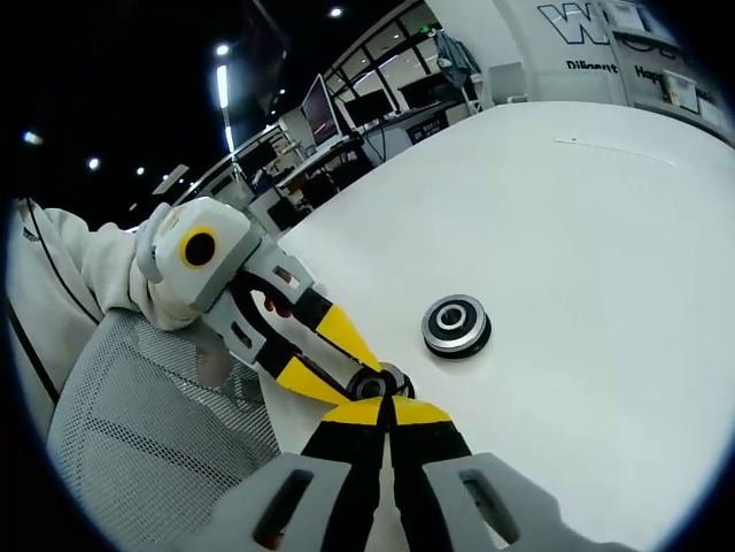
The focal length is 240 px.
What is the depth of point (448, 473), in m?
0.046
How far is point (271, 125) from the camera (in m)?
4.175
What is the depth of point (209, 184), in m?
4.197
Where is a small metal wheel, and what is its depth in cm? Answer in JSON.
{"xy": [455, 324], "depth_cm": 13.7}
